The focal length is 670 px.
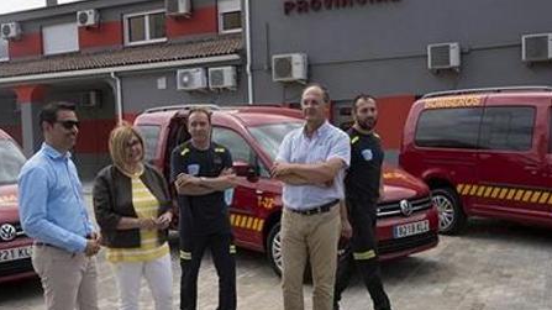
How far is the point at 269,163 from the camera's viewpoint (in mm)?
7023

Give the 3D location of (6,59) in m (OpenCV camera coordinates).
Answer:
(-10.55, -3.72, 26.12)

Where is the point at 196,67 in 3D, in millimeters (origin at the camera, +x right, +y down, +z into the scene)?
(-2148, -2374, 18189)

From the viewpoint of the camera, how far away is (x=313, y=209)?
451 cm

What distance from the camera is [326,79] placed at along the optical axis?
659 inches

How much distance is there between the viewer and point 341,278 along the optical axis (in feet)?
17.9

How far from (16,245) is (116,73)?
13.7 meters

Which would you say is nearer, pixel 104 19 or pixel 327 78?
pixel 327 78

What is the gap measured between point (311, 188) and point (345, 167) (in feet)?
0.87

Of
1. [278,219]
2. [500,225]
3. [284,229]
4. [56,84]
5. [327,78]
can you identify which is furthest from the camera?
[56,84]

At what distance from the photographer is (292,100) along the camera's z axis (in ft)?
56.7

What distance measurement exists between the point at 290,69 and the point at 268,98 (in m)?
1.21

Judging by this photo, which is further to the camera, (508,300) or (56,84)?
(56,84)

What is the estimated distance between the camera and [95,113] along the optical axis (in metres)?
24.3

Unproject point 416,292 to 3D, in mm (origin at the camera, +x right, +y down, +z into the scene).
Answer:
(1310, 1278, 6264)

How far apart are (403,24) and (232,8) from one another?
22.8 ft

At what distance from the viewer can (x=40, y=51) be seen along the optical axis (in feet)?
82.1

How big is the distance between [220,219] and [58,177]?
5.47 ft

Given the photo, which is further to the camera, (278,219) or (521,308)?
(278,219)

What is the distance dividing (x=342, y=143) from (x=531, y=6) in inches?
445

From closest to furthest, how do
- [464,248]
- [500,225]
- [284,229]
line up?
[284,229] < [464,248] < [500,225]

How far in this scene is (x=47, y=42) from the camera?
25.0 meters

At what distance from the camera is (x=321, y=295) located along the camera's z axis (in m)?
4.60
